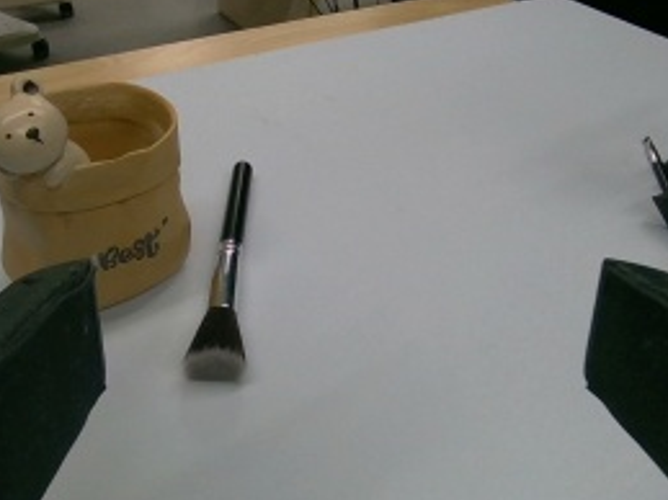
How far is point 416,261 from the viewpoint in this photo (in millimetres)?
299

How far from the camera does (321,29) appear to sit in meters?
0.569

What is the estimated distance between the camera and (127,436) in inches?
8.13

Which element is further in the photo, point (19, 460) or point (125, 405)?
point (125, 405)

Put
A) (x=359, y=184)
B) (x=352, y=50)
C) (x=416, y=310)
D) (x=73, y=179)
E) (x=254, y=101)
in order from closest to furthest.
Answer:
(x=73, y=179), (x=416, y=310), (x=359, y=184), (x=254, y=101), (x=352, y=50)

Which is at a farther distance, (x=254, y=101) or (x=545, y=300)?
(x=254, y=101)

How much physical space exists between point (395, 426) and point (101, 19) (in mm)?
2152

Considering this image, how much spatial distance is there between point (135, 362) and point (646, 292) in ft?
0.660

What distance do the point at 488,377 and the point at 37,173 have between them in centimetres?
19.9

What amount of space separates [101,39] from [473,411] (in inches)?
78.19

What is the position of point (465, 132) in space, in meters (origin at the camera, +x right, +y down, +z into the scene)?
(0.092, -0.083, 0.406)

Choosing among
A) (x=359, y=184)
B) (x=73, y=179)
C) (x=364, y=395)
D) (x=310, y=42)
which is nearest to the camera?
(x=73, y=179)

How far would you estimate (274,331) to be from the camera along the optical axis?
25.4 cm

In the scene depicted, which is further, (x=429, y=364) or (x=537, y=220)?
(x=537, y=220)

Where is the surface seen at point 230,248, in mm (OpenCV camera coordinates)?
(-52, -1, 275)

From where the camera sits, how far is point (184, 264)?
27.8 centimetres

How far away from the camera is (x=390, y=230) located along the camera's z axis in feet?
1.036

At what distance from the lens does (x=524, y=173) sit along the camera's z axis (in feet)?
1.225

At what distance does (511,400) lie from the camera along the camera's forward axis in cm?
24.1

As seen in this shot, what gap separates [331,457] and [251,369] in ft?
0.165

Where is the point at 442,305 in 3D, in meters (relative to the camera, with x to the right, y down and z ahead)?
(0.052, 0.027, 0.278)

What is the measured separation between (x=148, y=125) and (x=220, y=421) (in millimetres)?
136

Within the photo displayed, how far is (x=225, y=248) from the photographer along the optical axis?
0.275m
